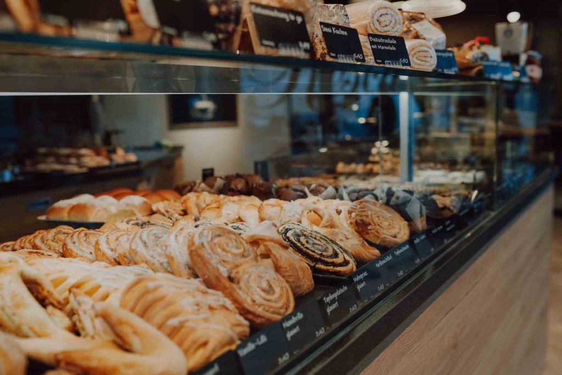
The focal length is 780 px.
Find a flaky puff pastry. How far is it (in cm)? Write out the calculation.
Location: (240, 275)
Opposite edges: (195, 233), (284, 315)
Apparent size = sqrt((284 - 195)^2 + (315 - 233)^2) = 121 px
True size ≈ 15.2 cm
Distance = focal length * true size / apparent size = 780 * 15.2 / 121 = 98.0 cm
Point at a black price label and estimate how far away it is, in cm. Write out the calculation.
Location: (303, 325)
Opposite edges: (288, 347), (318, 302)
Apparent size = sqrt((318 - 288)^2 + (347 - 302)^2) = 54 px
True size ≈ 6.8 cm
Distance = focal length * true size / apparent size = 780 * 6.8 / 54 = 98.2 cm
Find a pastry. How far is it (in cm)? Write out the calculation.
Location: (318, 250)
Opposite edges: (279, 227), (353, 271)
Apparent size = sqrt((353 - 279)^2 + (271 - 227)^2) = 86 px
True size ≈ 12.7 cm
Distance = focal length * true size / apparent size = 780 * 12.7 / 86 = 115.2 cm
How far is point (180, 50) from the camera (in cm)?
86.3
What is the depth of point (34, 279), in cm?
98.2
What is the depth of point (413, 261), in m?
1.278
